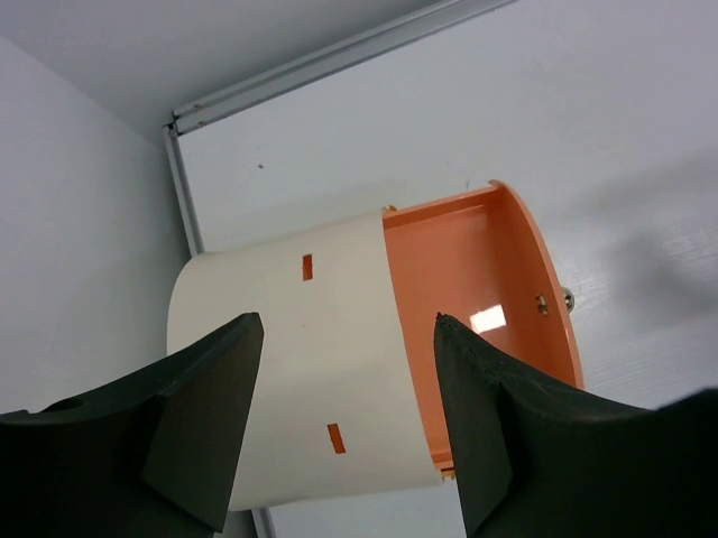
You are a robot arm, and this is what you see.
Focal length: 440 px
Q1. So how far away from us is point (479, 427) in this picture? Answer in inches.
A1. 3.7 inches

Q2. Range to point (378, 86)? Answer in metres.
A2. 0.581 metres

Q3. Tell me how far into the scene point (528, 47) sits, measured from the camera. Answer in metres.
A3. 0.556 metres

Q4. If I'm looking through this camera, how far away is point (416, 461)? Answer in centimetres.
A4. 28.0 centimetres

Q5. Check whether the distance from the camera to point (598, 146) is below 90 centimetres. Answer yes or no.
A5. yes

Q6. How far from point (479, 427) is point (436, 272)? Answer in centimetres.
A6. 25.1 centimetres

